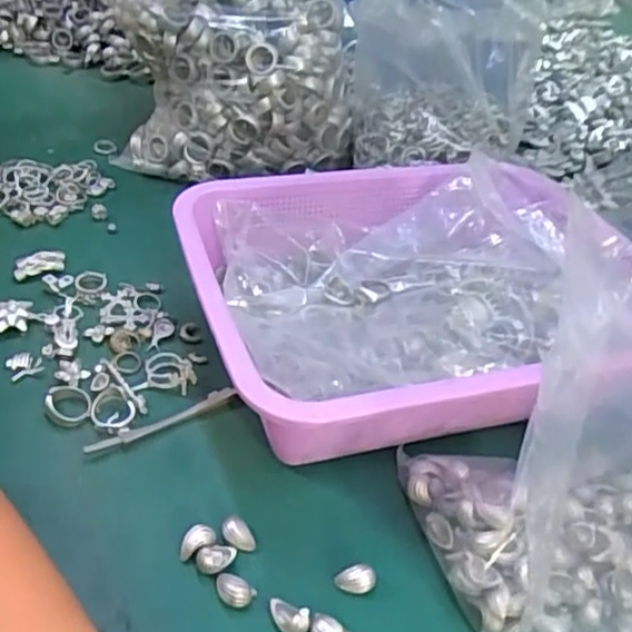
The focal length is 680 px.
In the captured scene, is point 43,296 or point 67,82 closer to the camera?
point 43,296

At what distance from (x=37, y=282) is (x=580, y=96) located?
69.1 centimetres

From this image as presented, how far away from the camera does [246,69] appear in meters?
0.542

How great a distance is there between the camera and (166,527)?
14.07 inches

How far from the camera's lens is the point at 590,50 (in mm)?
985

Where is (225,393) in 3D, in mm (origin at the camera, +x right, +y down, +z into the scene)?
(-57, 48, 427)

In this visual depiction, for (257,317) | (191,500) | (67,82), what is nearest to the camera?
(191,500)

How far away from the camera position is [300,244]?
490mm

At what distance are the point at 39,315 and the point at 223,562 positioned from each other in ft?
0.701

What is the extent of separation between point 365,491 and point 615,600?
5.03 inches

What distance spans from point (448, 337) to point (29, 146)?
430 mm

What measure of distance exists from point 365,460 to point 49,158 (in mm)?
409

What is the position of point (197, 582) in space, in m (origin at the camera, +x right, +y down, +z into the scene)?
(-0.059, 0.130, 0.342)

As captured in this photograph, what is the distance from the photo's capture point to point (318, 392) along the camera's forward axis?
34.3 centimetres

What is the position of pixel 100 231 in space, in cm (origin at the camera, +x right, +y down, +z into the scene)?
(-17.6, -6.8, 54.2)

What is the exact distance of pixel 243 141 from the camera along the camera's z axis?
575mm

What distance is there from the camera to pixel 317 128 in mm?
587

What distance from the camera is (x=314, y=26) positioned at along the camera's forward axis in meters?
0.556

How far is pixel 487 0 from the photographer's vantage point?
22.33 inches

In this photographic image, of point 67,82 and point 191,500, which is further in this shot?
point 67,82

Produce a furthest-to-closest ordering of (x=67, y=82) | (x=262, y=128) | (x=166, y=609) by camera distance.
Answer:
(x=67, y=82), (x=262, y=128), (x=166, y=609)

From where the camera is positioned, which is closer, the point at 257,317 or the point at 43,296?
the point at 257,317

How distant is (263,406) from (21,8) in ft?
2.324
